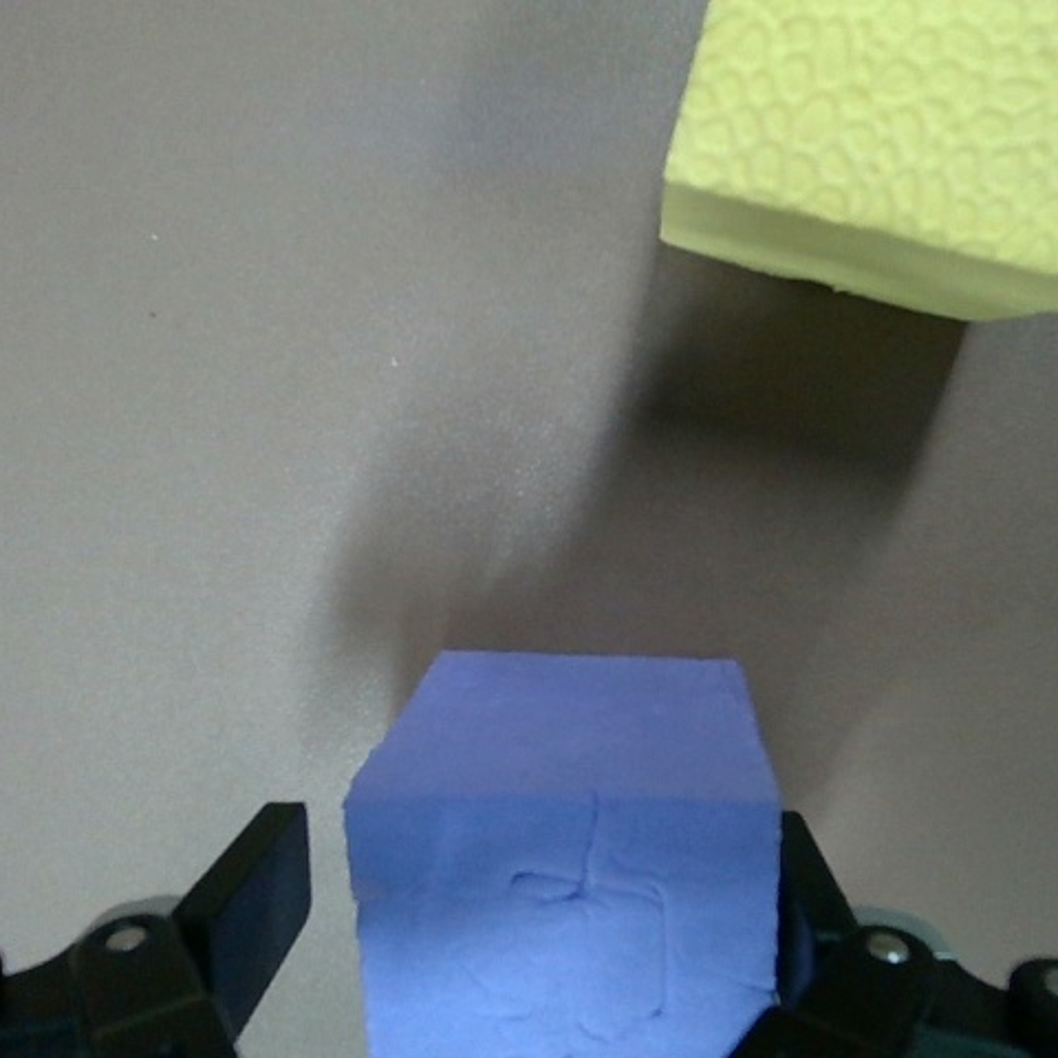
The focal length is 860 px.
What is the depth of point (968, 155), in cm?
9.4
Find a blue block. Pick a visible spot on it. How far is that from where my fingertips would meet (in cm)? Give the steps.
Where the fingertips would meet: at (532, 861), depth ≈ 16.4 cm
Blue block: at (563, 821), depth ≈ 12.1 cm
Ahead = object depth − fingertip depth = 12.1 − 16.4 = -4.3 cm
Right of the fingertips ≈ 0.7 cm
Down from the fingertips ≈ -2.2 cm
Total distance = √(ahead² + right² + down²) = √((-4.3)² + 0.7² + (-2.2)²) = 4.9 cm
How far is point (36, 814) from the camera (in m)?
0.197
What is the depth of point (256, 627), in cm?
18.2
